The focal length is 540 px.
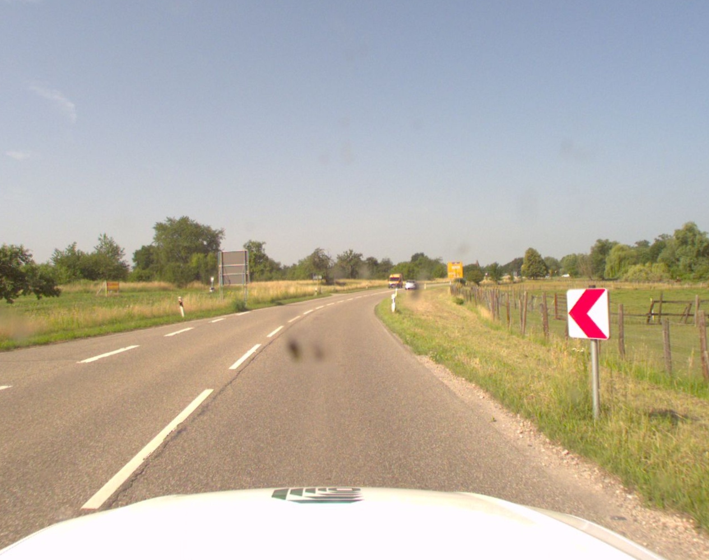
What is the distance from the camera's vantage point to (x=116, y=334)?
18099 mm

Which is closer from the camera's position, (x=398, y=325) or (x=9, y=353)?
(x=9, y=353)

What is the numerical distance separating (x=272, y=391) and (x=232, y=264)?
105 feet

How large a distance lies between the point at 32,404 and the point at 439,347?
295 inches

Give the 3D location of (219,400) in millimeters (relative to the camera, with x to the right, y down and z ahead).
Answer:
(-1791, 1561, 6985)

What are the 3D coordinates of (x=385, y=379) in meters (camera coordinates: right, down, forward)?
(0.44, 1.54, 8.62)

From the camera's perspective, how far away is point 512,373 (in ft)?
28.5

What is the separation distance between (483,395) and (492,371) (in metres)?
1.12

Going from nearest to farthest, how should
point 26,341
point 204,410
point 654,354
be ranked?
point 204,410 < point 26,341 < point 654,354

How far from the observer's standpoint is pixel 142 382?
8.31m

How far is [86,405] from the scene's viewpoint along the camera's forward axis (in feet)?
22.1

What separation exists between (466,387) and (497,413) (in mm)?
1522

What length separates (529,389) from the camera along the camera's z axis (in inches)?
277

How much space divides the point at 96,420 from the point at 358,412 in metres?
3.02

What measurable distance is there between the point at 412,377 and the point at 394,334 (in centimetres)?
730

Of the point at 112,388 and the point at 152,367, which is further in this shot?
the point at 152,367

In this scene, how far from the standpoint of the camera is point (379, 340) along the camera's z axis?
1443 cm

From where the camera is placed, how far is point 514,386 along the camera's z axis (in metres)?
7.26

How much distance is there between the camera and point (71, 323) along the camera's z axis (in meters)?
20.1

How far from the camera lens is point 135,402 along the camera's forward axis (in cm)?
685

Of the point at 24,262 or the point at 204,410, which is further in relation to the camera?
the point at 24,262

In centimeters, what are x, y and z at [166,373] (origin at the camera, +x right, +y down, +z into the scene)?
(-330, 160, 920)

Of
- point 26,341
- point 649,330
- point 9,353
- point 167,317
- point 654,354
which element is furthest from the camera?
point 649,330
